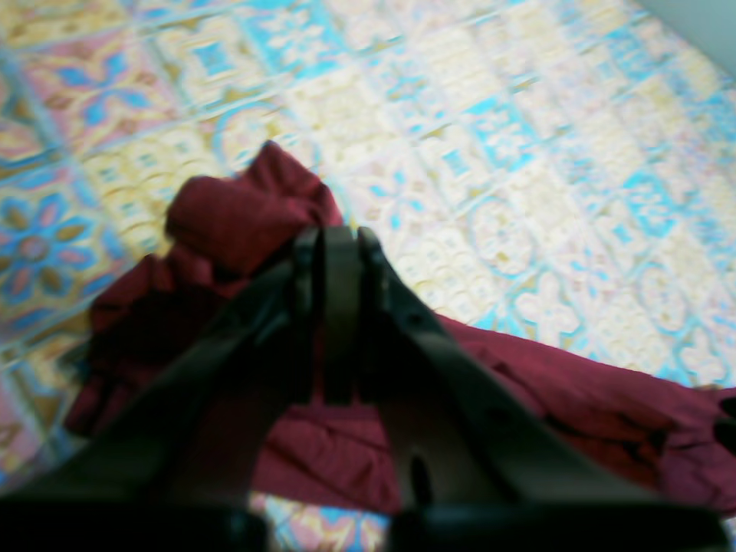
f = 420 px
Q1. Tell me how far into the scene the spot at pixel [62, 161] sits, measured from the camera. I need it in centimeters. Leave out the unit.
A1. 26.6

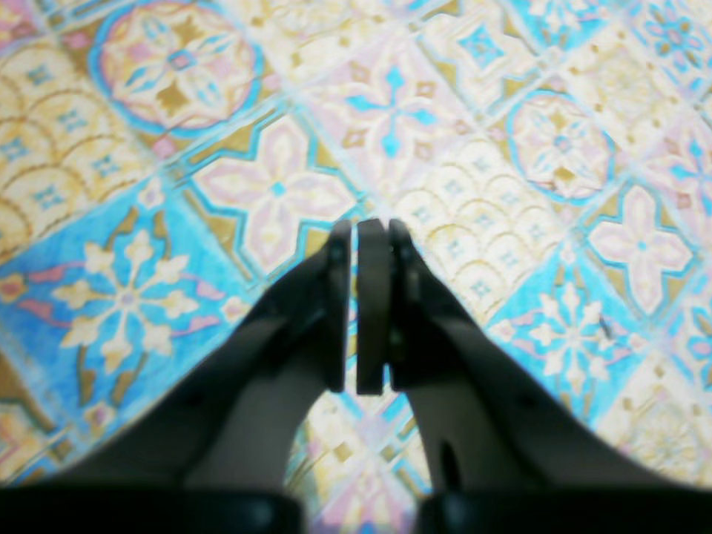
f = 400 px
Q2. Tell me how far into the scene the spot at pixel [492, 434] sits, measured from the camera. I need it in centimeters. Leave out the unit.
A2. 6.0

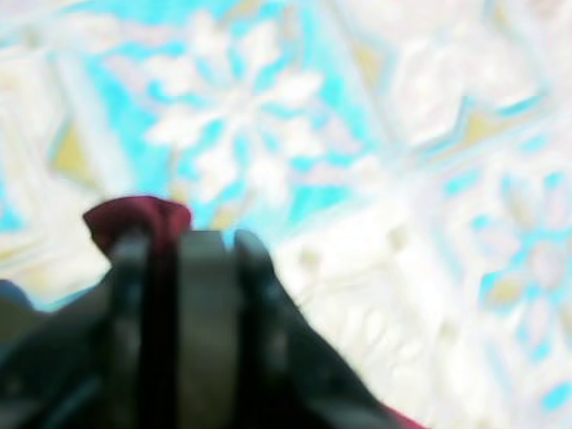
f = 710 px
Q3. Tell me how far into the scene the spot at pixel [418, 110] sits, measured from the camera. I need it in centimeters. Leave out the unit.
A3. 25.4

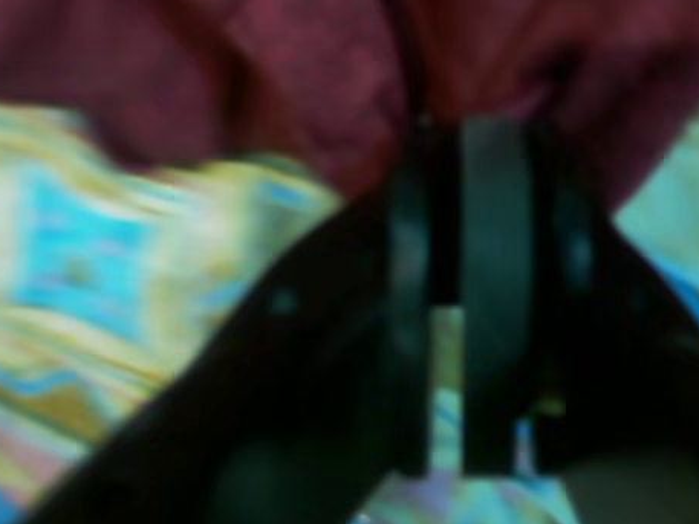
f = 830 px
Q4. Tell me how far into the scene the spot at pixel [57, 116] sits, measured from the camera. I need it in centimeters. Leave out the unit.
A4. 15.6

